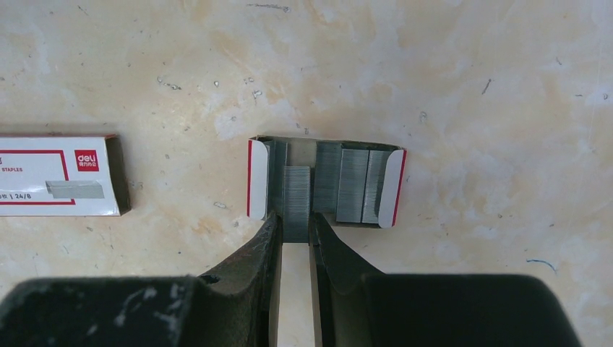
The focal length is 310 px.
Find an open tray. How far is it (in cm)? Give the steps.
Pixel: (395, 189)
Edges: (248, 184), (398, 193)
Apparent size = √((398 - 248)² + (193 - 184)²) = 150 px
True size ≈ 6.9 cm
Distance from the camera = focal length · true size / apparent size = 310 · 6.9 / 150 = 14.3 cm
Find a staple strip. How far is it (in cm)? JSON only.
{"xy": [296, 194], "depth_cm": 14.6}
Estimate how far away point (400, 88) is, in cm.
14.3
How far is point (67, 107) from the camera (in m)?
0.15
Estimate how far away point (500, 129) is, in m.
0.15
